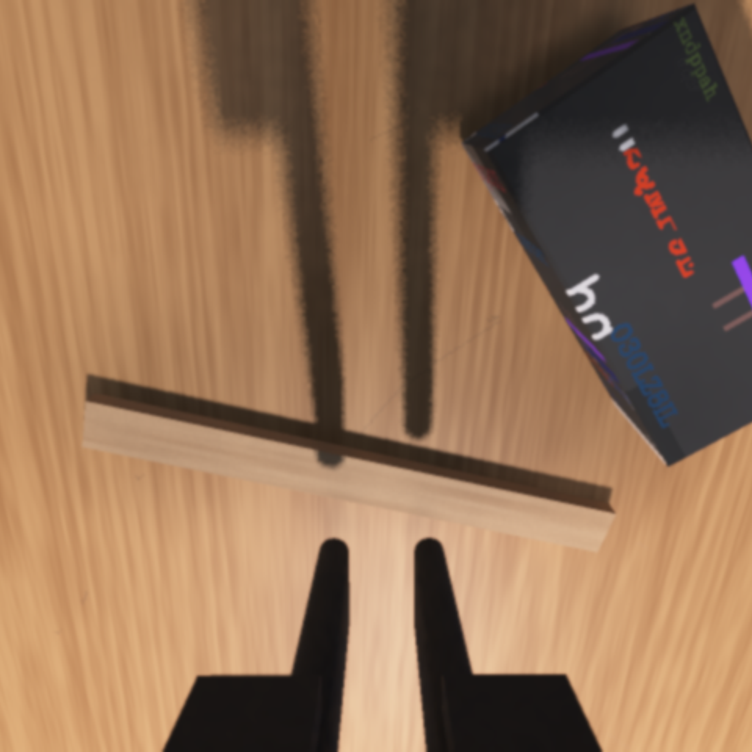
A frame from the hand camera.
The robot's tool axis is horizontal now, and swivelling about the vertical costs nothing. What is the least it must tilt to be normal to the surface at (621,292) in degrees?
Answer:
90 deg.
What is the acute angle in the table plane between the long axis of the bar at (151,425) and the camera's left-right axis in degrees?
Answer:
14 deg.
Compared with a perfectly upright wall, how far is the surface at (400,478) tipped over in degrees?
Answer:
90 deg.
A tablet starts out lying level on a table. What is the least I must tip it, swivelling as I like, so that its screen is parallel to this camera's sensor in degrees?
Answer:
23 deg.
